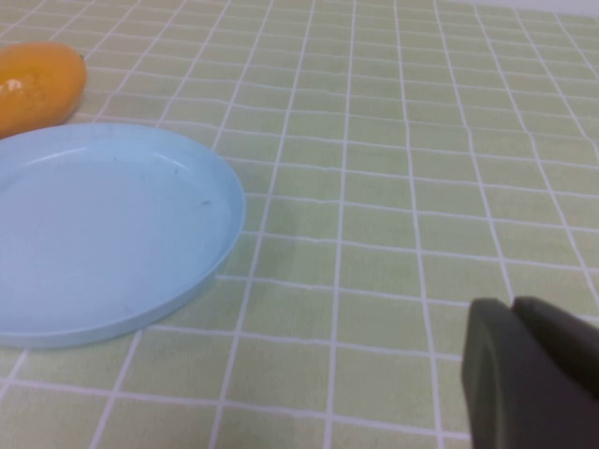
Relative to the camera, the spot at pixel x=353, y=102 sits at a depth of 0.440 meters.
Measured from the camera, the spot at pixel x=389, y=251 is 0.317 meters away.
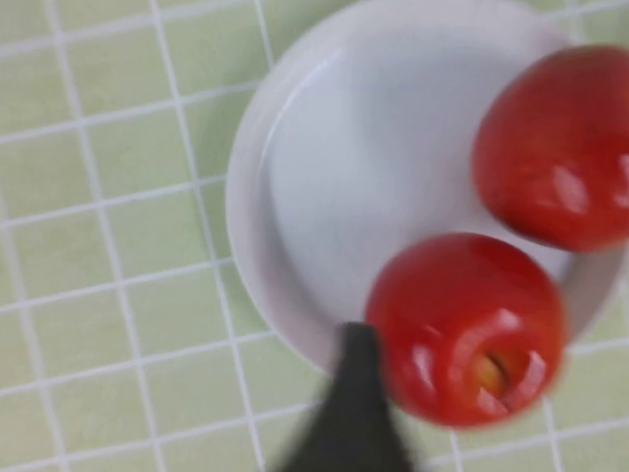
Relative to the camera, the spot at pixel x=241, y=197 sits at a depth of 0.294 meters.
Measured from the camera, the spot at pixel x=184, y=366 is 0.312 meters away.
